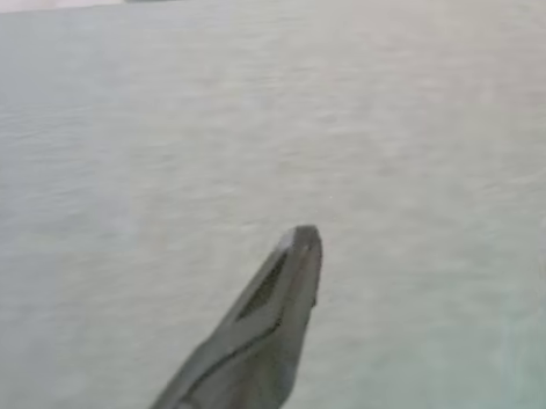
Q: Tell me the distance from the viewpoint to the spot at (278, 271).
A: Its depth is about 10.0 cm.
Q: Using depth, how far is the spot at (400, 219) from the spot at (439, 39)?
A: Roughly 11.3 cm.
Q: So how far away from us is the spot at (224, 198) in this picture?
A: 20.5 cm, roughly.
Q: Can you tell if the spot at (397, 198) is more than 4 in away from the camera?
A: yes
